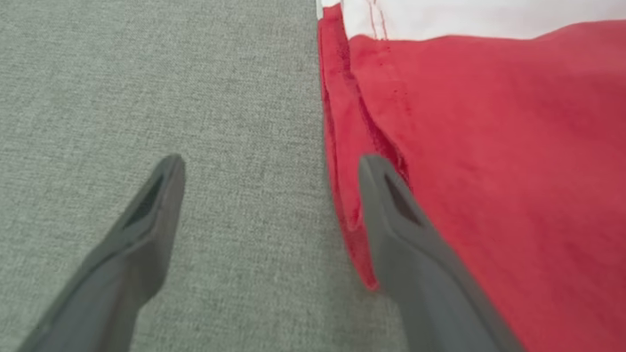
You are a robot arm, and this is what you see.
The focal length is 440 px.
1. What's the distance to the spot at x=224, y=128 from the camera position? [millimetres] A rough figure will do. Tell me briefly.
Maybe 163 mm.
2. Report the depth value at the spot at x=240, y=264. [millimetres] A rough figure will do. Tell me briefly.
Approximately 136 mm.
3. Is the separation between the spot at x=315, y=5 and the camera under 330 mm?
yes
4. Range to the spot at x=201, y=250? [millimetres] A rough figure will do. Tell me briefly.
Roughly 137 mm from the viewpoint.
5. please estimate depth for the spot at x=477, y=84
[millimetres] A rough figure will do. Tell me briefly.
Around 179 mm.
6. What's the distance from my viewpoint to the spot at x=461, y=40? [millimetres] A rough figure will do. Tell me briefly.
Roughly 196 mm.
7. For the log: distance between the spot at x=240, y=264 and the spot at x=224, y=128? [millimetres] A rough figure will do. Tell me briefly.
That's roughly 55 mm.
